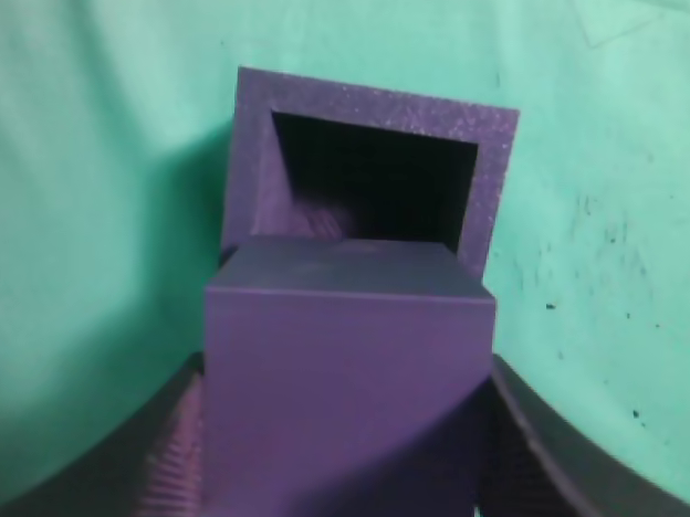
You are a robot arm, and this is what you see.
| point-to-point distance pixel 283,456–the cloth seen at 608,214 | 18.4 centimetres |
| the cloth seen at 608,214 distance from lens | 23.2 centimetres |
| closer: pixel 283,456 or pixel 522,243 | Pixel 283,456 |
| nearest pick (pixel 463,229, pixel 628,298) | Pixel 463,229 |
| estimated depth of pixel 587,78 | 22.0 centimetres |
| pixel 103,99 range from camera | 24.5 centimetres |
| camera depth of pixel 650,225 | 23.1 centimetres |
